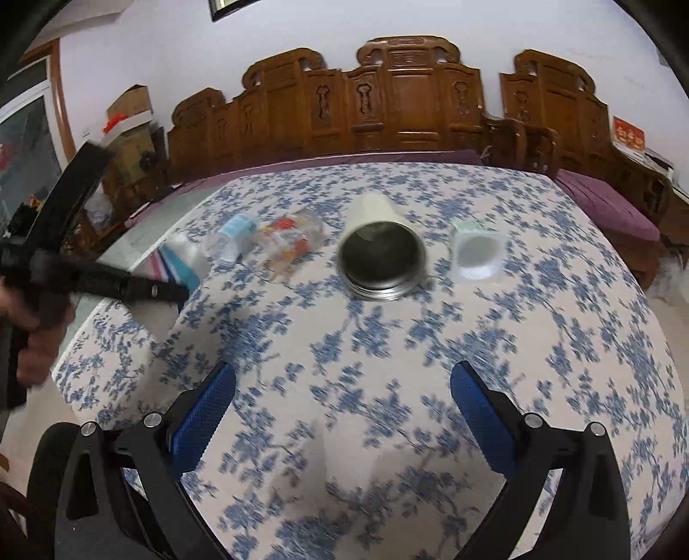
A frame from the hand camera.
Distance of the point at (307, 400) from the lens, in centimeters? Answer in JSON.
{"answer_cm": 20.8}

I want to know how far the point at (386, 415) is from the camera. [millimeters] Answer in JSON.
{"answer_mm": 189}

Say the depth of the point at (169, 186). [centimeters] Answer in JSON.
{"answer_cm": 155.8}

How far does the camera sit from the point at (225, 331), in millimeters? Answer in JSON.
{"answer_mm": 280}

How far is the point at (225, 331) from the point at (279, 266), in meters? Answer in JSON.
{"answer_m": 0.105}

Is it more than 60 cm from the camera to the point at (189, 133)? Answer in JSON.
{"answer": true}

